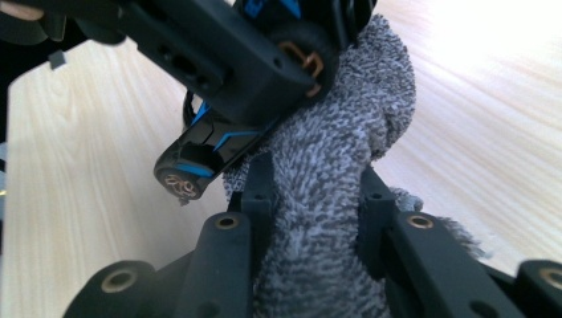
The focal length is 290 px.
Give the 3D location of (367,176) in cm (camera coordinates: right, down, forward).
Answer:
(2.6, 0.5, 8.5)

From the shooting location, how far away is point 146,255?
199 mm

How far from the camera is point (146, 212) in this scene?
0.220m

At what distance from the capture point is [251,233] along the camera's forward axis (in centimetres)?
6.7

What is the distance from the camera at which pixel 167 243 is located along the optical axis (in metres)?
0.200

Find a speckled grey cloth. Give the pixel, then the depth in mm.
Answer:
(332,172), 77 mm

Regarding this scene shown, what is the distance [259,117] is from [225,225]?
0.101 ft

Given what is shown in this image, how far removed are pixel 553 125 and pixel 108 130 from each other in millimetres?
368

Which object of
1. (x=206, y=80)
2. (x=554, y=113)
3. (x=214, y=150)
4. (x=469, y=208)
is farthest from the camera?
(x=554, y=113)

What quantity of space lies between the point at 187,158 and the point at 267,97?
62mm

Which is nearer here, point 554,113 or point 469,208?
point 469,208

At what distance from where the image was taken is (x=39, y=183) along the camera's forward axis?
0.271 m

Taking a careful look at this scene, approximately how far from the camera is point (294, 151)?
82mm

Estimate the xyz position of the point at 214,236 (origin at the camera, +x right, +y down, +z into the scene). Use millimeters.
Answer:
(-15, 18, 65)

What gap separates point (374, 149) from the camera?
0.288 ft

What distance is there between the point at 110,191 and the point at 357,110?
0.234m

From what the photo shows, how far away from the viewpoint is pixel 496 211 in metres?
0.163

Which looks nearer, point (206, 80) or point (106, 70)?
point (206, 80)
